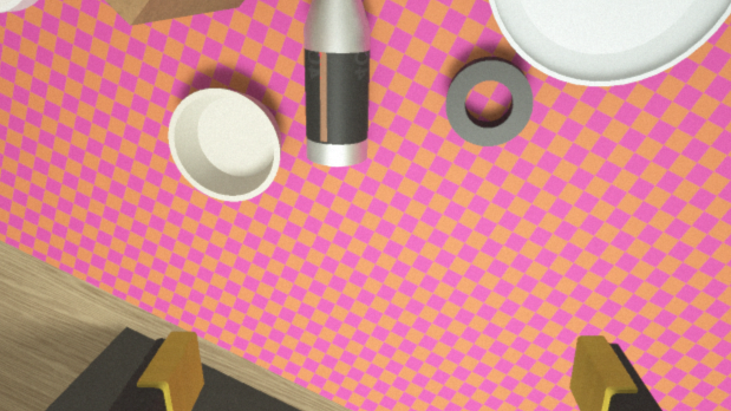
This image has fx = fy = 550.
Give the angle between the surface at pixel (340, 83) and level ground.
19 deg

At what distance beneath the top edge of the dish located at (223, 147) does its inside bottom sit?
2.4 cm

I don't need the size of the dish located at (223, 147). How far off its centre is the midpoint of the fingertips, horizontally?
15.7 cm

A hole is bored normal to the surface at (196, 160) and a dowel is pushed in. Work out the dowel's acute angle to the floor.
16 deg

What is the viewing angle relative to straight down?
25 deg

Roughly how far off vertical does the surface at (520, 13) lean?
68 deg

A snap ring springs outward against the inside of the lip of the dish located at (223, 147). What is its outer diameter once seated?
7.7 cm

